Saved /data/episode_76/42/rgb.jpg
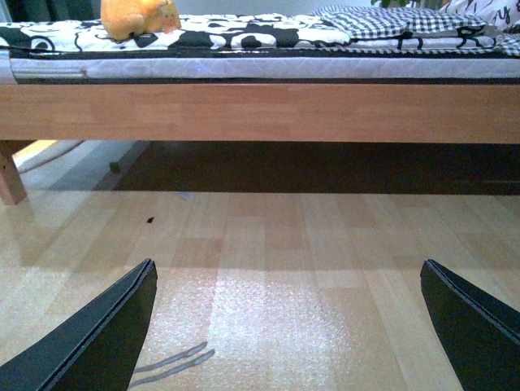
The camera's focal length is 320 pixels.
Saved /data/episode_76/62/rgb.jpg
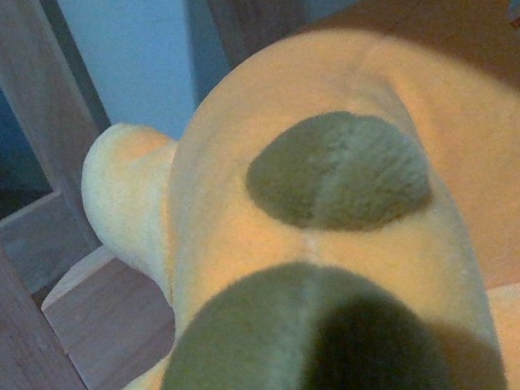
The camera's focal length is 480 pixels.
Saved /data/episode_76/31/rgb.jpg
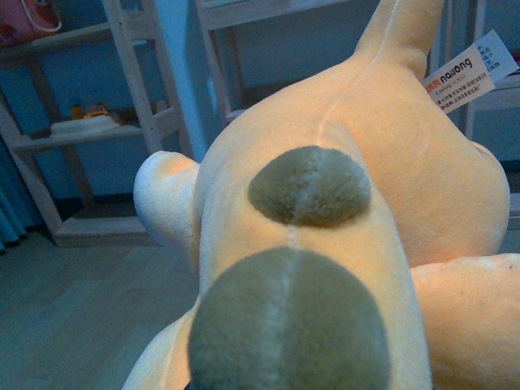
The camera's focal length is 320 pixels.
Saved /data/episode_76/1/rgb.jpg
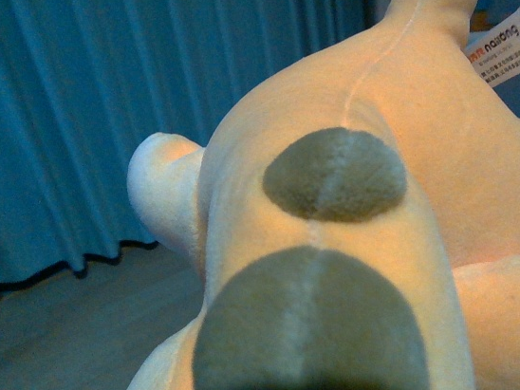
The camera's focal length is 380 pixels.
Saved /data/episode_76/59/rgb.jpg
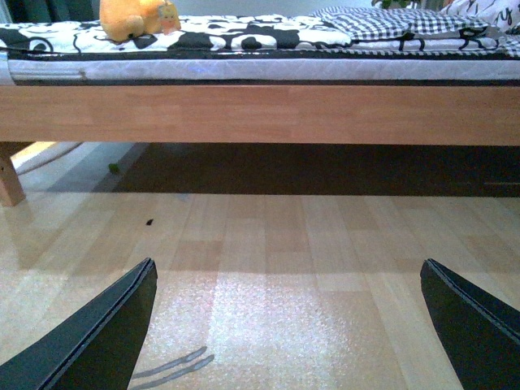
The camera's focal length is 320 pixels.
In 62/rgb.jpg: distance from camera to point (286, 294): 2.3 in
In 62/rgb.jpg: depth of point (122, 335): 8.5 in
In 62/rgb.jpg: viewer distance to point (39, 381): 7.4 in
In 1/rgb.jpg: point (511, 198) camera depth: 4.3 in
